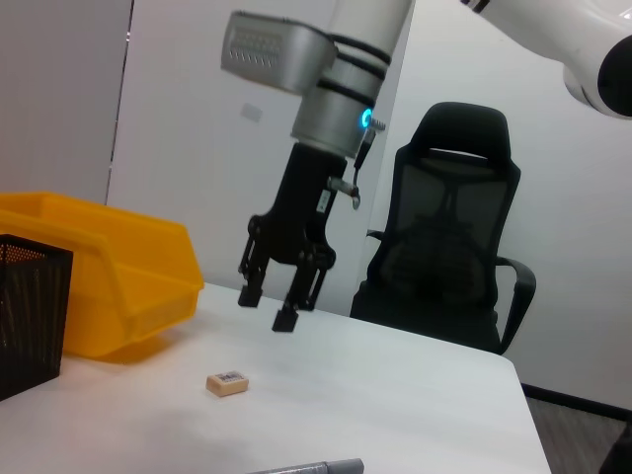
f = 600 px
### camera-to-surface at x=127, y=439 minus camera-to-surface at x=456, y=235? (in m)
-1.78

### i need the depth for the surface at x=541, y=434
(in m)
2.31

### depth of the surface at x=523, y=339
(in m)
2.54

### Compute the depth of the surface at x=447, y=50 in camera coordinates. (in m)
2.37

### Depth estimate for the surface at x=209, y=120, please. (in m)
0.88

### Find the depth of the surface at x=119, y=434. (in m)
0.44

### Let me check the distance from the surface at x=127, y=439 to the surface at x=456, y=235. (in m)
1.91

